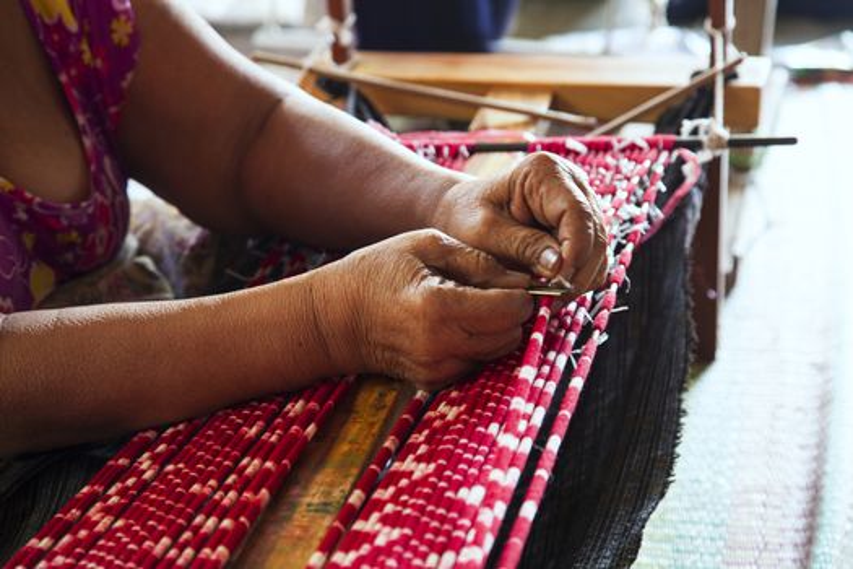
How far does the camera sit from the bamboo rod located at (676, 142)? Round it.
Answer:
roughly 1.42 meters
